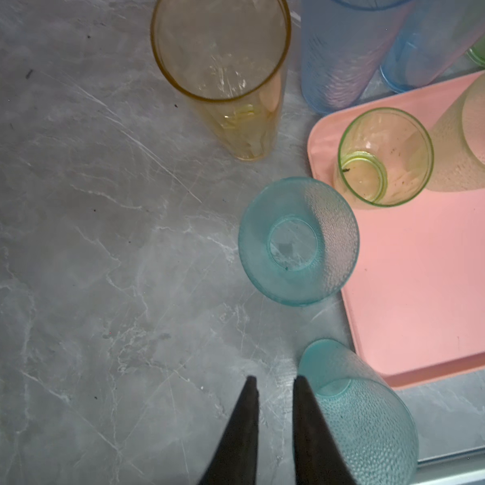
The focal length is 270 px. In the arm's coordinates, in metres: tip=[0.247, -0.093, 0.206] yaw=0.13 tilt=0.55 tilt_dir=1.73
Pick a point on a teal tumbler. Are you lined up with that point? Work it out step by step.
Teal tumbler: at (365, 413)
Spot straight below the gripper: (281, 305)
Offset right in the image ≈ 0.053 m
Offset up in the image ≈ -0.046 m
Image right, in the arm's axes = (cos(yaw), sin(yaw)) = (cos(0.13), sin(0.13)) = (0.992, 0.130)
Image up, in the arm's axes = (-sin(yaw), cos(yaw)) = (-0.130, 0.992)
Move = offset right × image right + offset up × image up = 0.053 × (0.992, 0.130) + (-0.046) × (-0.130, 0.992) = (0.059, -0.039) m
Goal = tip + move = (0.247, -0.093) + (0.059, -0.039) = (0.306, -0.132) m
Distance to move = √(0.059² + (-0.039)²) = 0.071 m
Lined up (within 0.02 m)? 0.071 ≥ 0.02, so no
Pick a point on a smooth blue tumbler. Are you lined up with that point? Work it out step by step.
Smooth blue tumbler: at (298, 233)
Spot straight below the gripper: (281, 305)
Offset right in the image ≈ 0.019 m
Offset up in the image ≈ 0.072 m
Image right, in the arm's axes = (cos(yaw), sin(yaw)) = (cos(0.13), sin(0.13)) = (0.992, 0.130)
Image up, in the arm's axes = (-sin(yaw), cos(yaw)) = (-0.130, 0.992)
Move = offset right × image right + offset up × image up = 0.019 × (0.992, 0.130) + 0.072 × (-0.130, 0.992) = (0.009, 0.074) m
Goal = tip + move = (0.247, -0.093) + (0.009, 0.074) = (0.256, -0.019) m
Distance to move = √(0.009² + 0.074²) = 0.075 m
Lined up (within 0.02 m)? 0.075 ≥ 0.02, so no
